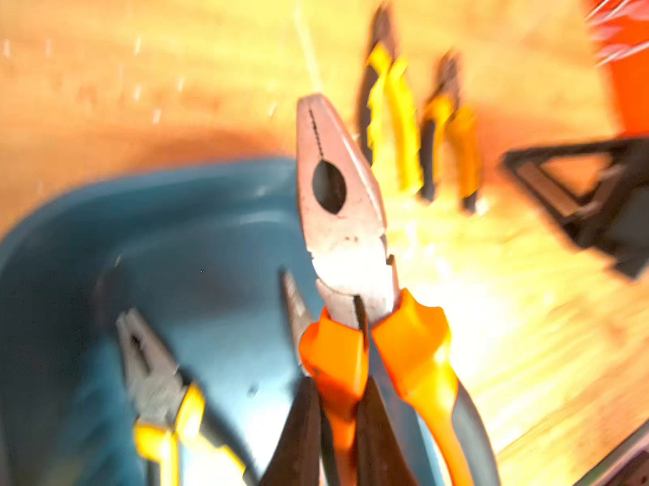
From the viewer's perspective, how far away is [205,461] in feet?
0.54

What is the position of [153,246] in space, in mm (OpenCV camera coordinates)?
(-105, 2, 172)

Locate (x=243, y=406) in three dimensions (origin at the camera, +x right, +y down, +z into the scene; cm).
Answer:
(-5.1, 9.8, 17.9)

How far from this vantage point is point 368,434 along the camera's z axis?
63 mm

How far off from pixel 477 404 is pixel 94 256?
315 mm

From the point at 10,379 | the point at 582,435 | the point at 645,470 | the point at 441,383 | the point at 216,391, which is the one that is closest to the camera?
the point at 441,383

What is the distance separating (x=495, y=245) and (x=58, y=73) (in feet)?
1.24

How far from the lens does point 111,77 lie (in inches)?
6.99

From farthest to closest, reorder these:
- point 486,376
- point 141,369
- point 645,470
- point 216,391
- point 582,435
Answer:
point 645,470, point 582,435, point 486,376, point 216,391, point 141,369

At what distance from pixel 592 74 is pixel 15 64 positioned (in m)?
0.71

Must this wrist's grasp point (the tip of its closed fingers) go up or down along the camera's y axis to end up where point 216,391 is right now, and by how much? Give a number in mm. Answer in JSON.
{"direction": "down", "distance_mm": 38}

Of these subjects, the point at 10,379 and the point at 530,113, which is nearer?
the point at 10,379

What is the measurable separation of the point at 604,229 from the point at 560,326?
0.21 metres

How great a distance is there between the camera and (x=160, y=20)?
0.19 m

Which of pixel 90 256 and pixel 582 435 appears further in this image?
pixel 582 435

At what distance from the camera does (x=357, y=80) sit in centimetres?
25.0

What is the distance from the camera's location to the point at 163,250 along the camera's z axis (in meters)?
0.17

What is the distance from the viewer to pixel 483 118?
1.017 ft

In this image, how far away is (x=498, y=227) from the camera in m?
0.29

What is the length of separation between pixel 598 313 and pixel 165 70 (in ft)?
1.74

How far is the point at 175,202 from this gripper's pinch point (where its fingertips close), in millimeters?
116

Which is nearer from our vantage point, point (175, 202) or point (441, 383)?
point (441, 383)

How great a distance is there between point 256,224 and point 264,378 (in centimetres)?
9.8

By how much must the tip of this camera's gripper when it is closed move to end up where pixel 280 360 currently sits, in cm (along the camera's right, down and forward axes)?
(-3.3, 2.7, 9.4)

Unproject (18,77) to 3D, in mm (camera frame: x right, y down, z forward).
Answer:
(-175, -89, 160)

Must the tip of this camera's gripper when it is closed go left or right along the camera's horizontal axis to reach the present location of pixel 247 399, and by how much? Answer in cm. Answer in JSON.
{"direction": "left", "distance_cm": 5.3}

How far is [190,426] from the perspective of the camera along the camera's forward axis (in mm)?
155
